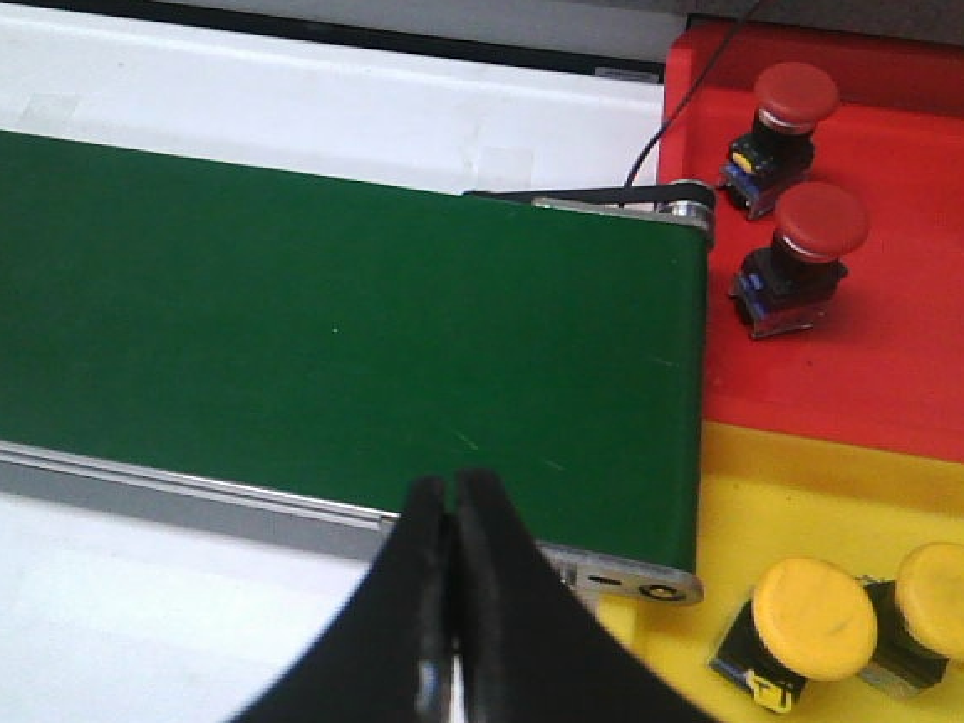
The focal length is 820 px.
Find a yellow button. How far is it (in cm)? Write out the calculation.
Pixel: (813, 614)
Edges: (776, 657), (854, 579)
Size in the image = √((854 - 776)² + (657 - 579)²) = 110 px
Real size ≈ 3.7 cm
Distance = focal length · real size / size in the image = 820 · 3.7 / 110 = 27.6 cm
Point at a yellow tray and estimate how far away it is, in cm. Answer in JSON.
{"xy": [780, 494], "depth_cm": 36.3}
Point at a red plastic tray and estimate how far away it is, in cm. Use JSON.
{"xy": [889, 376], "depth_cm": 39.2}
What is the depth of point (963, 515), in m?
0.354
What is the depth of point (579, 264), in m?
0.349
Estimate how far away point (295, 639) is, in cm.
33.9
